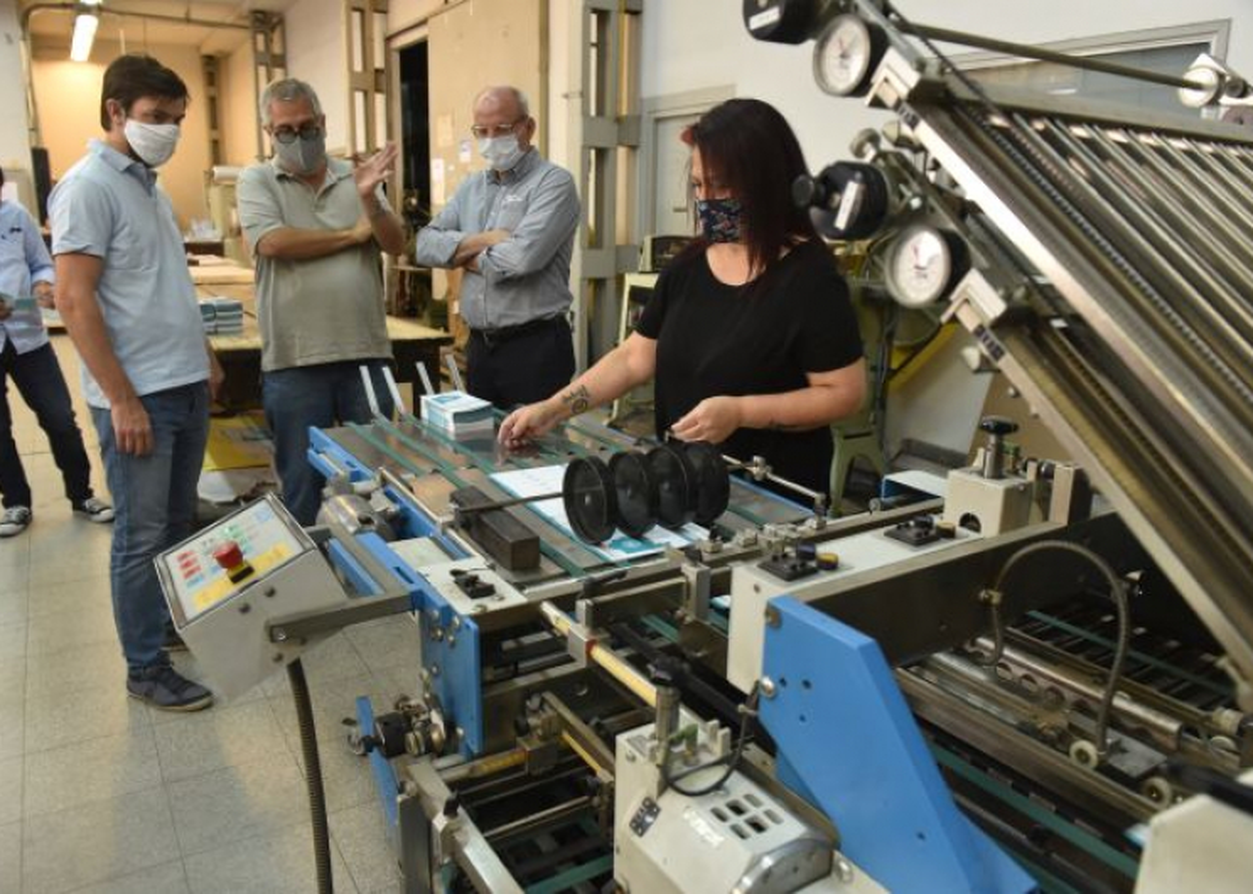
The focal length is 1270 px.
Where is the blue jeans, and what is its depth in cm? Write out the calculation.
Position in the image: (152, 510)
Opposite edges: (132, 672), (172, 388)
Size in the image = √((172 - 132)² + (672 - 388)²) = 287 px
True size ≈ 76.4 cm
Distance from the camera = focal length · true size / size in the image = 1270 · 76.4 / 287 = 338.1 cm
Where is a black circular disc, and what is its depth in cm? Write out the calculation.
Position in the image: (589, 500)
Opposite edges: (582, 457), (597, 542)
Size in the image = √((597 - 582)² + (542 - 457)²) = 86 px
True size ≈ 15.7 cm
Distance from the camera = focal length · true size / size in the image = 1270 · 15.7 / 86 = 231.8 cm
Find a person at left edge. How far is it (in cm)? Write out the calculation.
Position in the image: (135, 353)
Opposite edges: (120, 59), (161, 707)
Size in the image = √((161 - 120)² + (707 - 59)²) = 649 px
True size ≈ 167.0 cm
Distance from the camera = focal length · true size / size in the image = 1270 · 167.0 / 649 = 326.8 cm
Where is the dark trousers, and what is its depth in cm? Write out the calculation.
Position in the image: (319, 412)
Opposite edges: (284, 503), (339, 363)
Size in the image = √((339 - 284)² + (503 - 363)²) = 150 px
True size ≈ 48.1 cm
Distance from the camera = focal length · true size / size in the image = 1270 · 48.1 / 150 = 407.2 cm
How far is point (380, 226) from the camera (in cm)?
396.4
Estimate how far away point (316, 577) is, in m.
2.11
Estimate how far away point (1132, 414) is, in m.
1.62
